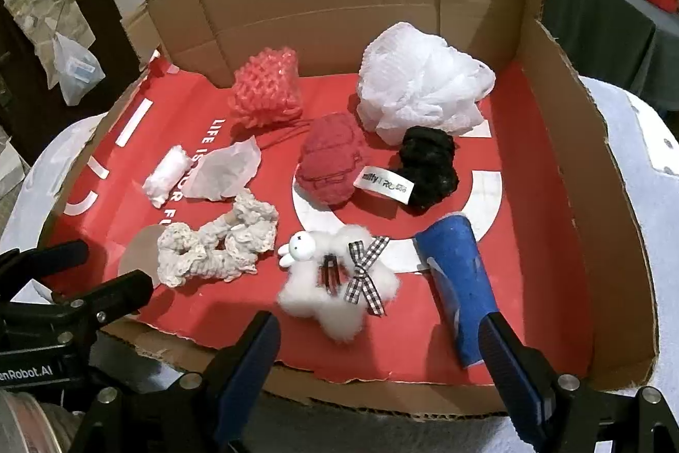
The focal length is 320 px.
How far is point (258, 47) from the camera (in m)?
0.248
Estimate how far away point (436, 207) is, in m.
0.187
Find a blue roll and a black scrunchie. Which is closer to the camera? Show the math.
Blue roll: at (460, 281), depth ≈ 14.5 cm
Black scrunchie: at (429, 167), depth ≈ 16.9 cm
Comparison: 14.5 < 16.9
Answer: blue roll
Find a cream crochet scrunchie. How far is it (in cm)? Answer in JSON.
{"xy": [215, 245], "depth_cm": 16.9}
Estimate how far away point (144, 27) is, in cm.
20.1
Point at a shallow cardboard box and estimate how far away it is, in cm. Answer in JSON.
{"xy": [607, 193], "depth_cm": 11.0}
